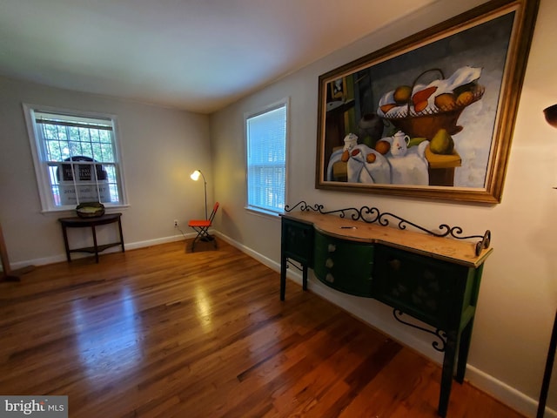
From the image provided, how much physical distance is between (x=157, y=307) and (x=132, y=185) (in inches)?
93.3

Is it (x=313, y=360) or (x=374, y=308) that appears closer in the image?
(x=313, y=360)

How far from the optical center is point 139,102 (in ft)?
11.5

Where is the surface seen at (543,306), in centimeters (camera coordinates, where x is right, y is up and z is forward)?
(143, -53, 117)

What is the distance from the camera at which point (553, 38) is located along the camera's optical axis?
1055 millimetres

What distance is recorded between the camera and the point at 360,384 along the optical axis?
1398mm

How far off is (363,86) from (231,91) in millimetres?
1930

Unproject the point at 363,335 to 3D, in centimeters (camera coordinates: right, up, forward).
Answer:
(71, -106, 181)

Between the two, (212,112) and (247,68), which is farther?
(212,112)

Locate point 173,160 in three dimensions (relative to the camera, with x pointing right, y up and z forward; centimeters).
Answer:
(-191, 88, 394)

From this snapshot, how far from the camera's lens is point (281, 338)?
177 cm

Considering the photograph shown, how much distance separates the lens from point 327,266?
5.27ft

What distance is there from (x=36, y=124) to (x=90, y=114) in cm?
62

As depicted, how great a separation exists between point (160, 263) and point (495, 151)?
3726 mm

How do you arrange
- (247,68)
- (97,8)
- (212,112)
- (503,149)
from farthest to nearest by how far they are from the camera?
(212,112), (247,68), (97,8), (503,149)

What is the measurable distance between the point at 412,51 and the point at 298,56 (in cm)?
101

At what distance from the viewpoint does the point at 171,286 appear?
8.40 feet

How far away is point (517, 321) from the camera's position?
4.09 feet

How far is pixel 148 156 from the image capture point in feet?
12.1

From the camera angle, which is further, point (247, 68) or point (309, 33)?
point (247, 68)

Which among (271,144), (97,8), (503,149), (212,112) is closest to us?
(503,149)

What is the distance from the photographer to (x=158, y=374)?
4.73 feet

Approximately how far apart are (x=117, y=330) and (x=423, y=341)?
97.1 inches
